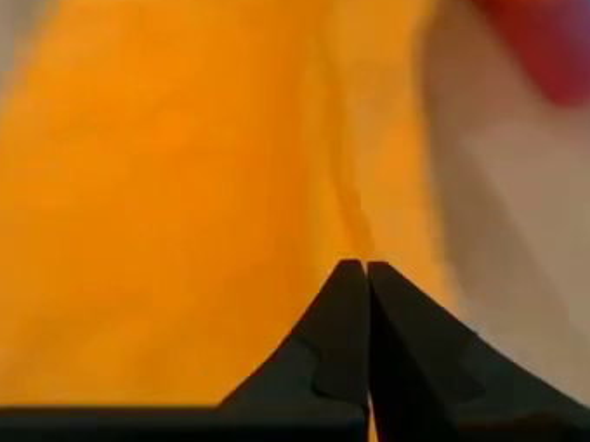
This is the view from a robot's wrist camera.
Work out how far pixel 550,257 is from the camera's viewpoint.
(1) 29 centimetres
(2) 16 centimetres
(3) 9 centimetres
1
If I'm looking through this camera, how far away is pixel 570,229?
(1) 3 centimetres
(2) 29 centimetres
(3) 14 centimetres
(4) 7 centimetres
2
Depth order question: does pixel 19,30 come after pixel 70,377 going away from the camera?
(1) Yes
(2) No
1
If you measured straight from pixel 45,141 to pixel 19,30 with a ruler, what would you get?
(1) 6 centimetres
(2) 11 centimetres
1
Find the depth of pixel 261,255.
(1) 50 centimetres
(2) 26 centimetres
2
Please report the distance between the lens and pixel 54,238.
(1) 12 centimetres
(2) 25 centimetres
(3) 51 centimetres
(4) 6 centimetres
2
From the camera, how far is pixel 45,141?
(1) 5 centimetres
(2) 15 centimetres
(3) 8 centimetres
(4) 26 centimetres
4
